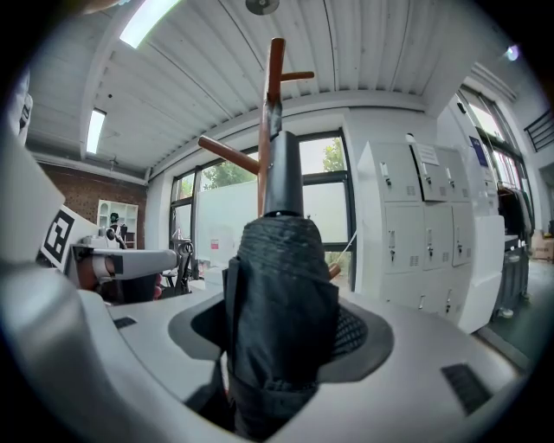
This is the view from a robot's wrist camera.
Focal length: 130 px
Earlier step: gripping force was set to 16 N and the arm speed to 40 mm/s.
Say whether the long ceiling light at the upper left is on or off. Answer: It is on
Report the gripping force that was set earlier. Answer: 16 N
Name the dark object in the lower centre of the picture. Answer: A folded black umbrella
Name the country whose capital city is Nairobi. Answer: Nairobi is the capital city of Kenya.
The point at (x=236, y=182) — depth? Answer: Around 6.6 ft
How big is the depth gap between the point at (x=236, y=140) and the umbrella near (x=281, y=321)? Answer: Around 5.5 ft
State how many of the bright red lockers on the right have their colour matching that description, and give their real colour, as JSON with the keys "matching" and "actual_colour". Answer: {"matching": 0, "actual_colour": "white"}
